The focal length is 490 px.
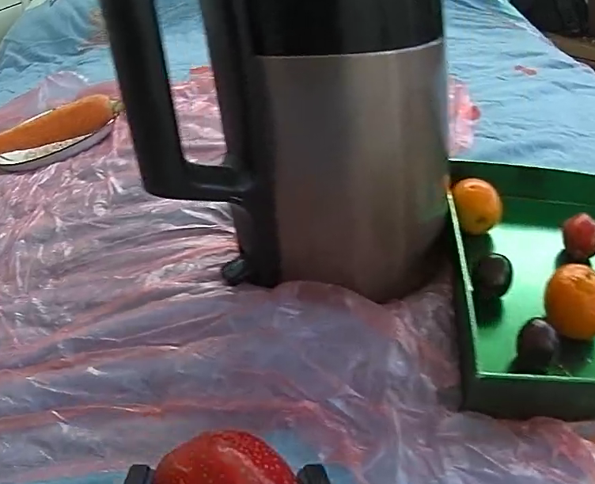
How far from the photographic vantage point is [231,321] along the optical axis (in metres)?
0.273

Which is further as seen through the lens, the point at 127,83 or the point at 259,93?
the point at 259,93

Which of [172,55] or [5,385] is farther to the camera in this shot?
[172,55]

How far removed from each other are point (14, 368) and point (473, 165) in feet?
1.225

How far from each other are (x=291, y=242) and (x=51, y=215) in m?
0.253

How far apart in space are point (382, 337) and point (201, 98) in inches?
18.98

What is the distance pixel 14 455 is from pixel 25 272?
18.0 cm

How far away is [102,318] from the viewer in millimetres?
299

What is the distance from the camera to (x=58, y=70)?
1038 mm

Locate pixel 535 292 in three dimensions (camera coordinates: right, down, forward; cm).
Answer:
(15.8, 2.5, 29.5)

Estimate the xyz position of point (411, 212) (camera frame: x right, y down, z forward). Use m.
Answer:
(0.066, -0.019, 0.281)

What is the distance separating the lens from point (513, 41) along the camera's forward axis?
91.8 cm

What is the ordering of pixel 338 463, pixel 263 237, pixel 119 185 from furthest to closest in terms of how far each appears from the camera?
1. pixel 119 185
2. pixel 263 237
3. pixel 338 463

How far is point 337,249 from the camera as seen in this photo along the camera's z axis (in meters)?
0.287

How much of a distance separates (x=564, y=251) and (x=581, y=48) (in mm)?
1484

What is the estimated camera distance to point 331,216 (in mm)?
276

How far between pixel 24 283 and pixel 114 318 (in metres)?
0.110

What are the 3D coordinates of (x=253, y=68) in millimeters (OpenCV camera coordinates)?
(-19, -89, 236)

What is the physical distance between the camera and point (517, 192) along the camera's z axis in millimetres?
382

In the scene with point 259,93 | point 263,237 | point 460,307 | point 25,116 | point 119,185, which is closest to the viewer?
point 259,93

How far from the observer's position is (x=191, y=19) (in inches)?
44.05

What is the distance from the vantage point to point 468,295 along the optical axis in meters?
0.251

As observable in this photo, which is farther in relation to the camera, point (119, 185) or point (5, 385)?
point (119, 185)
